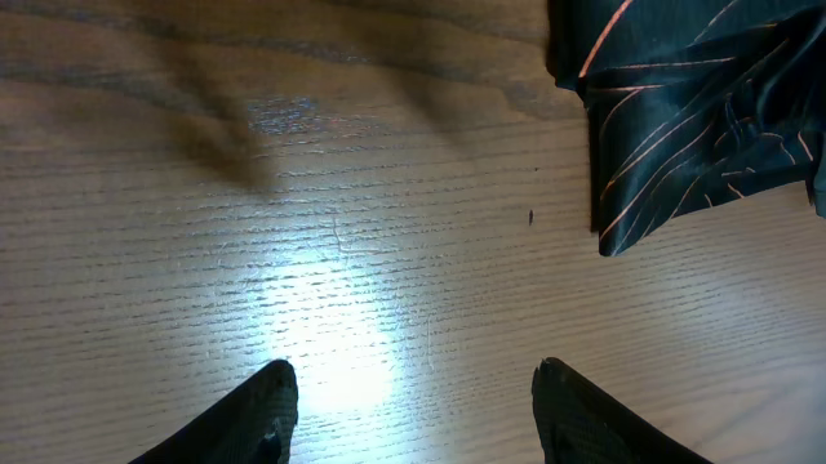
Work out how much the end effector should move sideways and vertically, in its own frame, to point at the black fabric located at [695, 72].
Shift 10.4 cm right and 5.8 cm up.
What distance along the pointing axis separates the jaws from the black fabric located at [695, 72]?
It's 9.5 cm.
